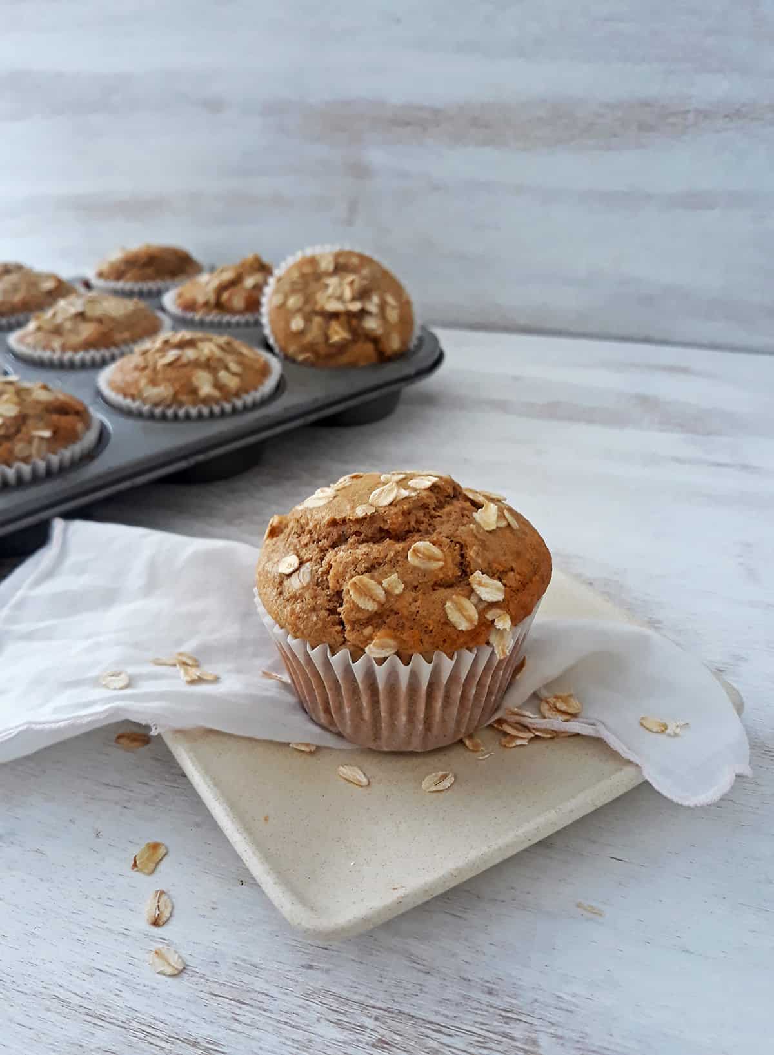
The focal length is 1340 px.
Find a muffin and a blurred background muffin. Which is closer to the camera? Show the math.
Muffin: at (401, 605), depth: about 33.7 cm
Blurred background muffin: at (337, 310), depth: about 56.7 cm
Compare the depths: 33.7 < 56.7
Closer to the camera: muffin
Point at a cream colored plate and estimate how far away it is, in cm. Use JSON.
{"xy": [392, 817], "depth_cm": 33.1}
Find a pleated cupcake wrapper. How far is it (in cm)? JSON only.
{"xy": [398, 691], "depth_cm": 34.2}
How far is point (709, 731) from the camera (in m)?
0.34
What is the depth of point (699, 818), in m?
0.35
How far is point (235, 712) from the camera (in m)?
0.35
